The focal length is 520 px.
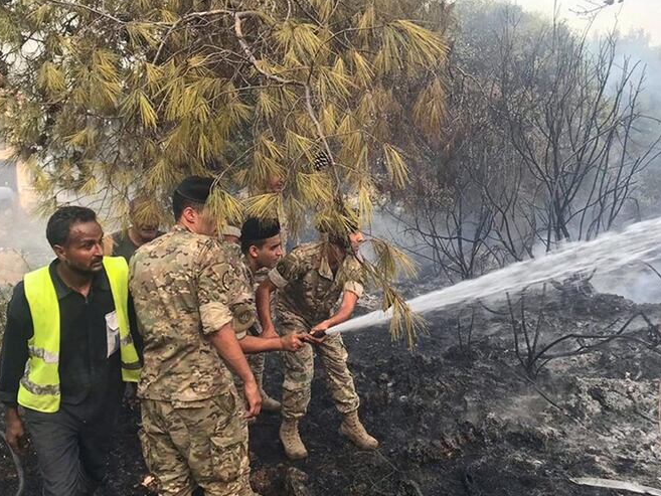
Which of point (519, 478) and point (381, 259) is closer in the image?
point (381, 259)

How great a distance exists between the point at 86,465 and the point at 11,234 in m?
14.5

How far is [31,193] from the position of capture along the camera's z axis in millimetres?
3217

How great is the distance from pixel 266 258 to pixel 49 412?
1294mm

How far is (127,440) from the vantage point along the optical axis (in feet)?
11.5

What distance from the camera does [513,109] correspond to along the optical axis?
5.71m

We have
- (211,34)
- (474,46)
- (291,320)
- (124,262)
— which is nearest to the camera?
(124,262)

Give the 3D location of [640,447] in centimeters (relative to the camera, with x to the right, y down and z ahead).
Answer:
(197, 126, 332)

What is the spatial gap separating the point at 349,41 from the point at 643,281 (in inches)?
214

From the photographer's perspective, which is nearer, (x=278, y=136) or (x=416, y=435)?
(x=278, y=136)

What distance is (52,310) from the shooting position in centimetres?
210

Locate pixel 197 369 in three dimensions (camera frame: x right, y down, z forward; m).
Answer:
(-0.56, 0.51, 2.18)

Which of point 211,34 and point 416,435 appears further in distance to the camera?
point 416,435

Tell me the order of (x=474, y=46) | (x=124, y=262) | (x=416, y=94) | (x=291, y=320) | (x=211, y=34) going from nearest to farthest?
(x=124, y=262) → (x=211, y=34) → (x=291, y=320) → (x=416, y=94) → (x=474, y=46)

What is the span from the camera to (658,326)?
4.86 metres

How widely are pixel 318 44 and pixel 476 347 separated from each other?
3.31 meters

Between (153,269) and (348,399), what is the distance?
172 cm

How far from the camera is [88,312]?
7.17 ft

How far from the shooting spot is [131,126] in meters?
2.91

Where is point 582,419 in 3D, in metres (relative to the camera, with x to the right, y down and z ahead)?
(1.75, 1.19, 3.63)

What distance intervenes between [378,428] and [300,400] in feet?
2.16

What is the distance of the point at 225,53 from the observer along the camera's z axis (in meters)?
2.84

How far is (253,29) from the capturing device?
3.10m
